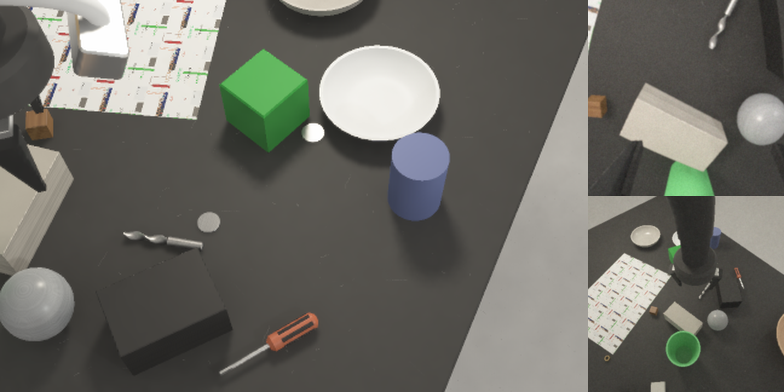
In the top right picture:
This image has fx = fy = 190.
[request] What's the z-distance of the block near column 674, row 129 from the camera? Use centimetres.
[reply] 18.4
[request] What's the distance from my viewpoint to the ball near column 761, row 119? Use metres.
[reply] 0.172
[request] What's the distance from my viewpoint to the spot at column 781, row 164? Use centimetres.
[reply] 7.8
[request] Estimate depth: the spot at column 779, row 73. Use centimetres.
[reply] 17.2
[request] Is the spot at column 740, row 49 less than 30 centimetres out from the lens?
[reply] Yes.
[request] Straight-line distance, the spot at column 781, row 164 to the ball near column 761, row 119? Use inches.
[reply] 3.9
